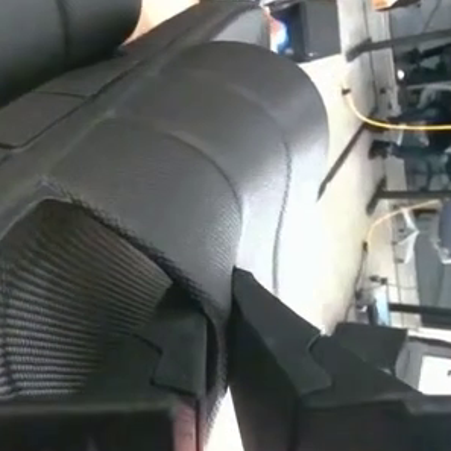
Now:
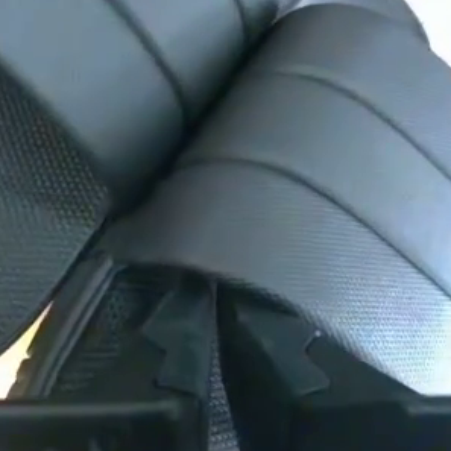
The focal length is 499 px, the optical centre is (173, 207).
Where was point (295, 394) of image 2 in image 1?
on the gripper
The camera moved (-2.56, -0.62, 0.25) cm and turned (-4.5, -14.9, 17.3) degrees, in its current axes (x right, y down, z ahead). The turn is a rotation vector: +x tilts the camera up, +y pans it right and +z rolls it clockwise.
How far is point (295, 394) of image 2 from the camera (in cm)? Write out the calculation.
Match in image 1: it moves with the camera, so can't triangulate
Depth by eye ≈ 6.0 cm
